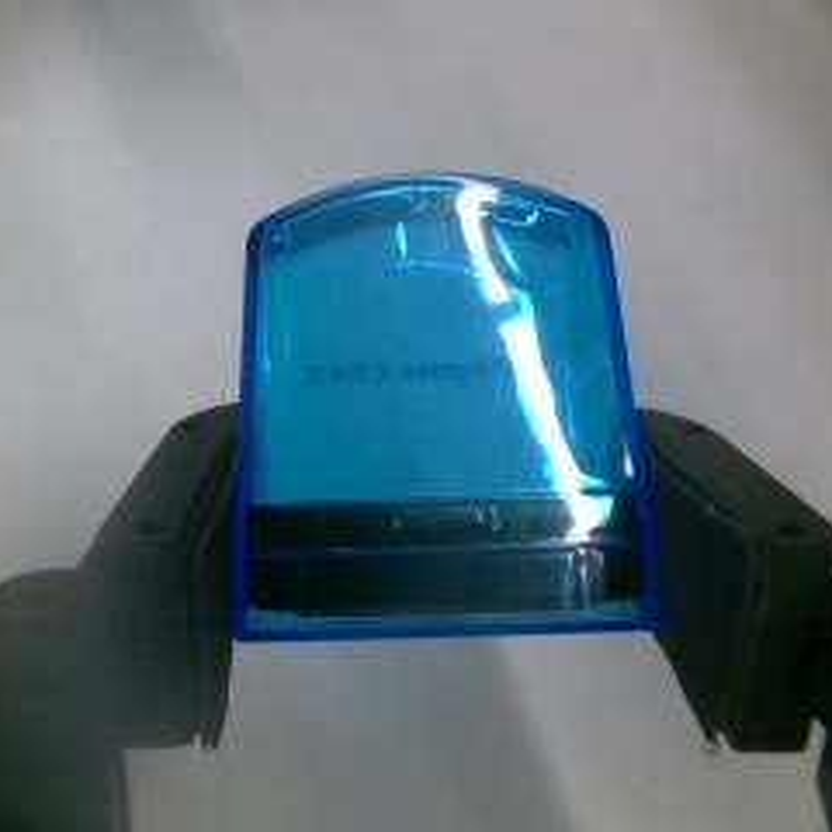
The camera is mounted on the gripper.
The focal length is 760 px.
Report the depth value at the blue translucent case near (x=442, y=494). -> The depth is 8 centimetres.
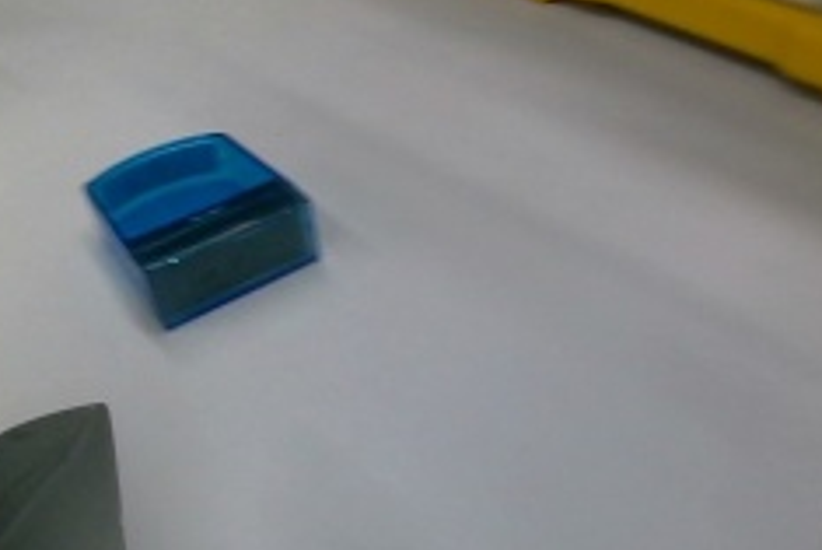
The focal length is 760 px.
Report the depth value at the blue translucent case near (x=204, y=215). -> The depth is 21 centimetres.
